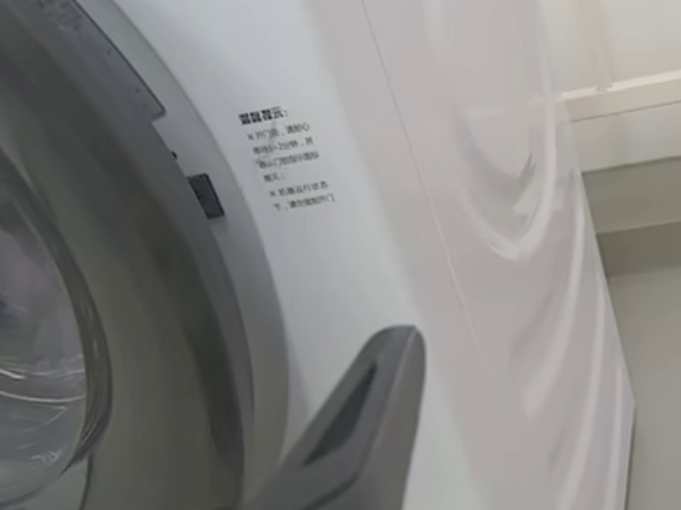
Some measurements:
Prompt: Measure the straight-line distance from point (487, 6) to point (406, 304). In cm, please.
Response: Estimated: 28.3 cm.

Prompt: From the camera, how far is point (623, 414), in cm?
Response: It's 86.0 cm away.

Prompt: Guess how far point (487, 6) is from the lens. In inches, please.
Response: Roughly 23.4 in.

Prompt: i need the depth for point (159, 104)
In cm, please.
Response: About 39.0 cm from the camera.

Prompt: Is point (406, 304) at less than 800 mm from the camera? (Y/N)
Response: Y.

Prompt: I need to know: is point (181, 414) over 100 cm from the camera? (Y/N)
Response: N.

